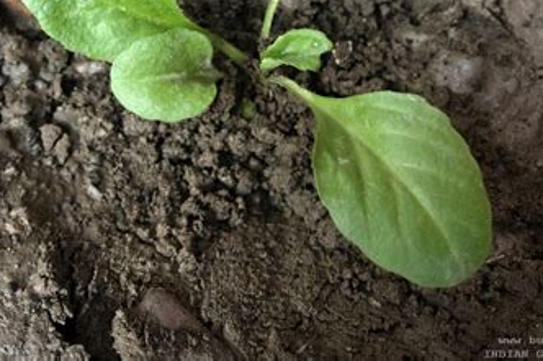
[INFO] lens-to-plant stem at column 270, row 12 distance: 162 mm.
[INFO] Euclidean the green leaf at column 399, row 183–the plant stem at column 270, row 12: 31 mm.
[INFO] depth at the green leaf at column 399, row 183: 147 mm.
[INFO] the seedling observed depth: 152 mm.
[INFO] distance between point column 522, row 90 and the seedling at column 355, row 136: 26 mm.
